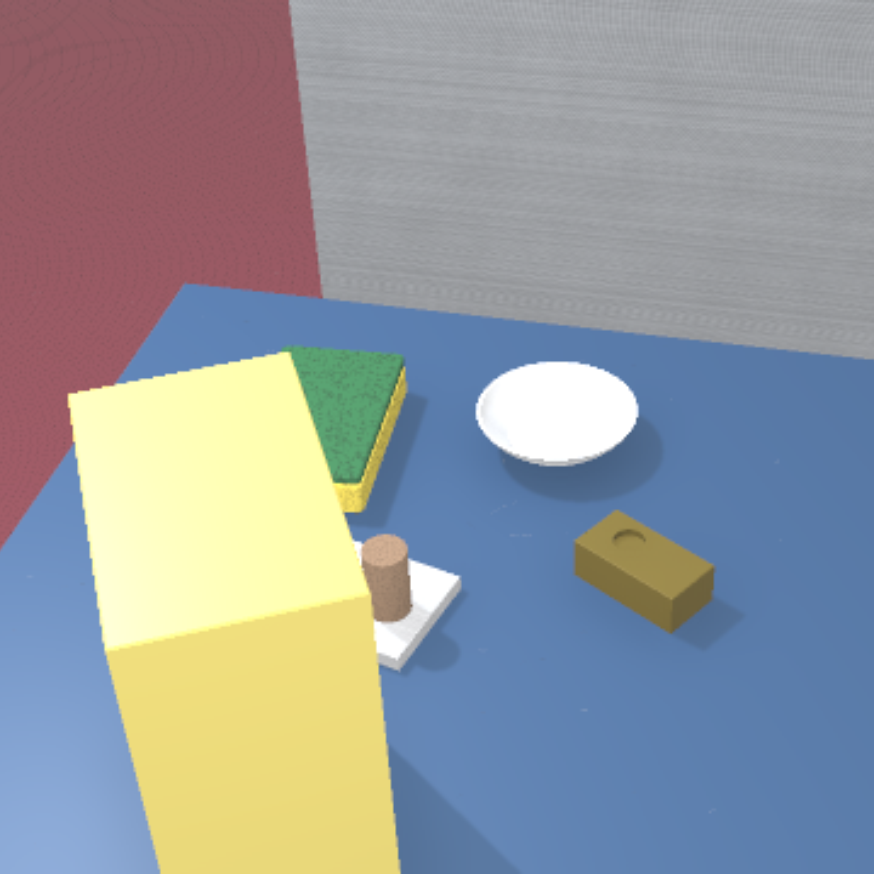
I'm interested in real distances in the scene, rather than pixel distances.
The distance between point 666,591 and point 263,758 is 27 cm.
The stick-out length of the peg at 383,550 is 4 cm.
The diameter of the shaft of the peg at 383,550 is 2 cm.
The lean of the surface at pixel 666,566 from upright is 90 degrees.
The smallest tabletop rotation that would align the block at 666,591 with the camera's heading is 42 degrees.
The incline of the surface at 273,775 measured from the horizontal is 90 degrees.
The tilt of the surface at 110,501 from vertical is 90 degrees.
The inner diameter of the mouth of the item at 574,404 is 8 cm.
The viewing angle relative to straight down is 51 degrees.
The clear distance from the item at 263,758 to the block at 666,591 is 14 cm.
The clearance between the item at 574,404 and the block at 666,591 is 4 cm.
